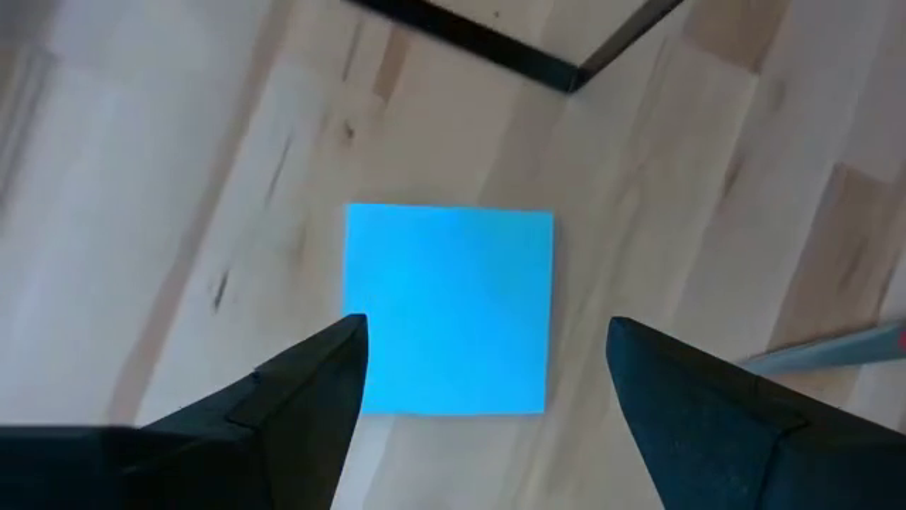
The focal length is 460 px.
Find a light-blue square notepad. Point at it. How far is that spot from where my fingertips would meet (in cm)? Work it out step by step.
Where the fingertips would meet: pixel (498, 339), depth ≈ 11.0 cm
Light-blue square notepad: pixel (448, 275), depth ≈ 17.4 cm
Forward = object depth − fingertip depth = 17.4 − 11.0 = 6.4 cm
Right of the fingertips ≈ -1.3 cm
Down from the fingertips ≈ -1.3 cm
Distance = √(forward² + right² + down²) = √(6.4² + (-1.3)² + (-1.3)²) = 6.7 cm
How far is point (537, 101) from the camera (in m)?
0.179
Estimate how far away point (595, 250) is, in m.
0.183
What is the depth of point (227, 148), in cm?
16.7
